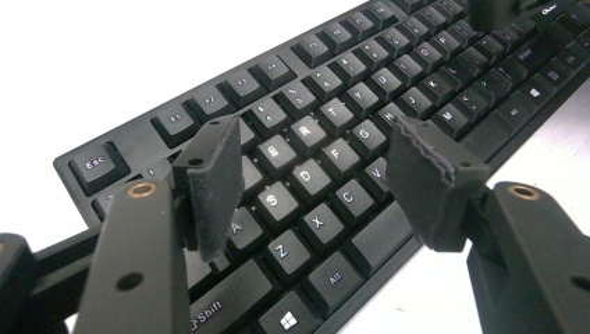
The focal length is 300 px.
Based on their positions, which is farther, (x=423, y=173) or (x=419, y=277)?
(x=419, y=277)

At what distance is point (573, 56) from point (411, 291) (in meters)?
0.192

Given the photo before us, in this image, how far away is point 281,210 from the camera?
0.126 meters

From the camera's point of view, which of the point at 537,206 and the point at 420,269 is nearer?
the point at 537,206

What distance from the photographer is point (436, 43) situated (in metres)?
0.183

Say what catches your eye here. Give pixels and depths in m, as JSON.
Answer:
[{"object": "letter keys", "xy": [309, 131], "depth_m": 0.144}]

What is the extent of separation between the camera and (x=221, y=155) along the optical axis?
0.283ft

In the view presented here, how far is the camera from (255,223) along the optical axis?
12.3cm

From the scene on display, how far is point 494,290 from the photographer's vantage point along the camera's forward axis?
6.5 centimetres

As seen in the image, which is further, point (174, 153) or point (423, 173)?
point (174, 153)

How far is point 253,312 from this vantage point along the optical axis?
112 millimetres

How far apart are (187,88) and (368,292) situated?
5.51 inches

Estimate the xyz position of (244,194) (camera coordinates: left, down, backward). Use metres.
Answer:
(0.021, 0.011, -0.127)

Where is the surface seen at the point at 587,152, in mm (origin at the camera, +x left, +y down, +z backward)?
(-182, -9, -187)

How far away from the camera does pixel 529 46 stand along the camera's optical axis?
19.4 centimetres

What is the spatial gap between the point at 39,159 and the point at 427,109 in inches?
7.65

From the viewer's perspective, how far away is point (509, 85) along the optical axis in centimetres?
17.6

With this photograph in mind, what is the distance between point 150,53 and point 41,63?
57 millimetres
